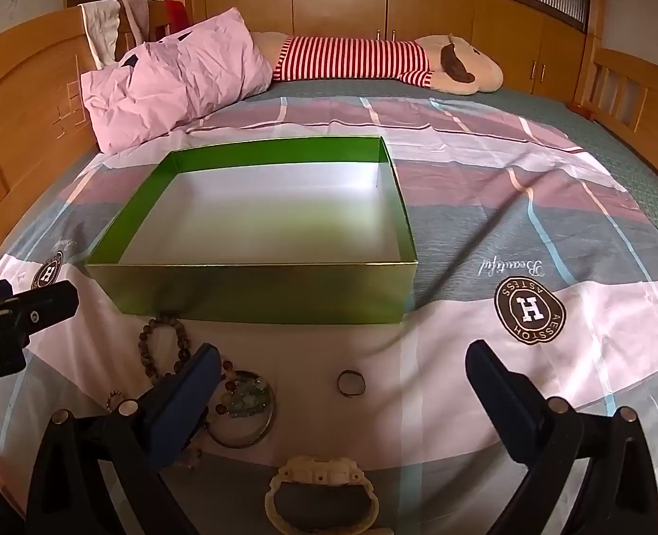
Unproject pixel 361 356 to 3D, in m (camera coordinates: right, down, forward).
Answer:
(0.024, 0.067, 0.216)

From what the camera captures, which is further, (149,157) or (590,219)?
(149,157)

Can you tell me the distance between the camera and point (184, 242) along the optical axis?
1.021 feet

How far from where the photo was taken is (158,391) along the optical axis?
0.229 feet

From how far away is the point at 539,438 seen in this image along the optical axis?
52 millimetres

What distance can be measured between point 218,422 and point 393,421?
0.406 feet

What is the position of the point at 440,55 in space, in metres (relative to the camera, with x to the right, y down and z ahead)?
(0.369, -0.718, 0.749)

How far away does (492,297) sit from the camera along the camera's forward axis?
245 mm

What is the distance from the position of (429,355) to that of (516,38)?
4.797 feet

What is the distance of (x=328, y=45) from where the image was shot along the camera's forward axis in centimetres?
80.5

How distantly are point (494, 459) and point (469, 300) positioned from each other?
142 millimetres

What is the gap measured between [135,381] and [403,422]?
8.57 inches

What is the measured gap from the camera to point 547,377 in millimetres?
174

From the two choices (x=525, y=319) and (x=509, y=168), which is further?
(x=509, y=168)

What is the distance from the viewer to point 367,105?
612 millimetres

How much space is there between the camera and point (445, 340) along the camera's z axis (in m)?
0.220

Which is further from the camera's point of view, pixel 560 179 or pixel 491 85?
pixel 491 85

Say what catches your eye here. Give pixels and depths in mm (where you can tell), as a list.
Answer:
- cream watch [321,498]: 145 mm
- metal bangle [245,415]
- small dark ring [350,384]
- bed sheet [443,370]: 202 mm
